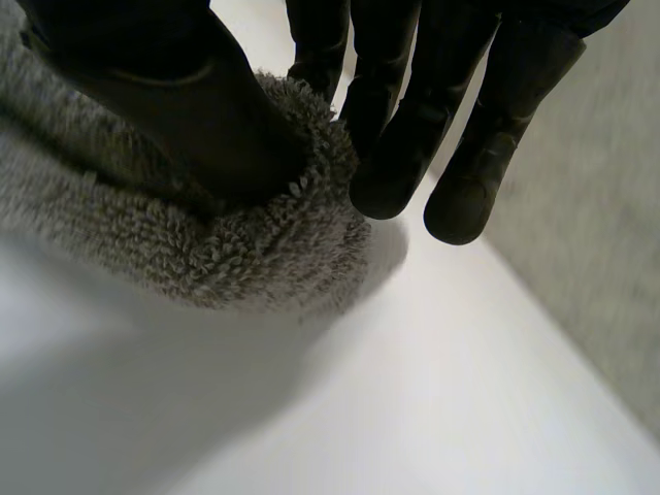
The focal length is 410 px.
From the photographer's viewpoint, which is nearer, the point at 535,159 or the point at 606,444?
the point at 606,444

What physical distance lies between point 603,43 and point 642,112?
9.7 cm

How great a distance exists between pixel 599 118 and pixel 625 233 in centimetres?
14.9

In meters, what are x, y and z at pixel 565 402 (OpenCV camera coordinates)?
(0.231, 0.153, 0.389)

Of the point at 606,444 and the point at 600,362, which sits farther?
the point at 600,362

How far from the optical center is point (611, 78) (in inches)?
19.37

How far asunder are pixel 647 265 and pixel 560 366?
18.1 centimetres

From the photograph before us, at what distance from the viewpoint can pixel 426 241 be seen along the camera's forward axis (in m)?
0.45

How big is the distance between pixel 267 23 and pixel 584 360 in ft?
2.08

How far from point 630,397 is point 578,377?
130 millimetres

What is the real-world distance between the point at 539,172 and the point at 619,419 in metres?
0.32

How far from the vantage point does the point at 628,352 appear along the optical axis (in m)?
0.52

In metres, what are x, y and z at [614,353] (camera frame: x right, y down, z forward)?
(0.381, 0.144, 0.532)

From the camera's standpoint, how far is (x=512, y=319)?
0.45 m

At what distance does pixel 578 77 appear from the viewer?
51.1cm

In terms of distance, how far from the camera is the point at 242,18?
51.8 centimetres

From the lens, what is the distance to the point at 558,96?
52.6 cm

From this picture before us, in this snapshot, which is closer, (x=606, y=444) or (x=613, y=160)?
(x=606, y=444)

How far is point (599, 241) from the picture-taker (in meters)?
0.52

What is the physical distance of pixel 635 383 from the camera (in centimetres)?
52.3

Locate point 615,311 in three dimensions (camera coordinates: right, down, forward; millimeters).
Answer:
(377, 89, 525)
